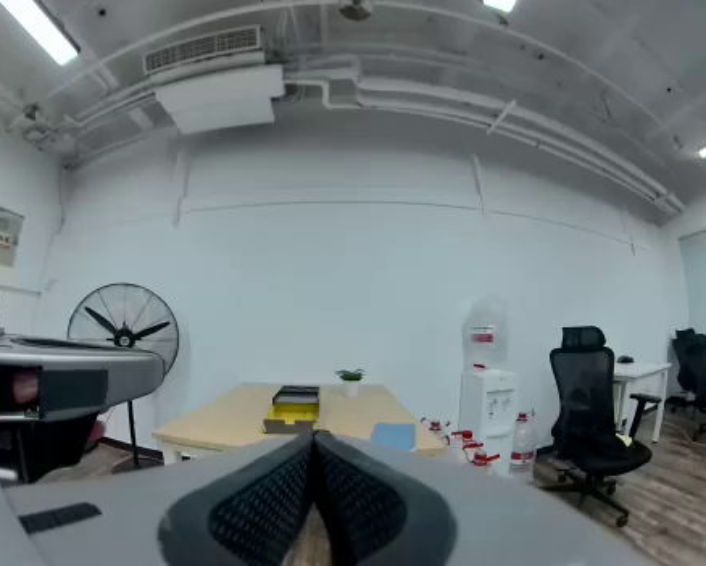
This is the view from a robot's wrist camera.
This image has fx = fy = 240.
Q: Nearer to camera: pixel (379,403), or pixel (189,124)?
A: pixel (379,403)
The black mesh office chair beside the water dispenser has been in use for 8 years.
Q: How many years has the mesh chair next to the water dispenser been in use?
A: The mesh chair has been in use for 8 years.
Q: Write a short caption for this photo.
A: Office corner with table, fan and water dispenser
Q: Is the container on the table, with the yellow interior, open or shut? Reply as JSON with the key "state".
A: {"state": "open"}
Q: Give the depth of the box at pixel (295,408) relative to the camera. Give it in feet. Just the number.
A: 3.0
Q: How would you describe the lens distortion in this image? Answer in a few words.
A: Strong wide-angle, fisheye-like curvature
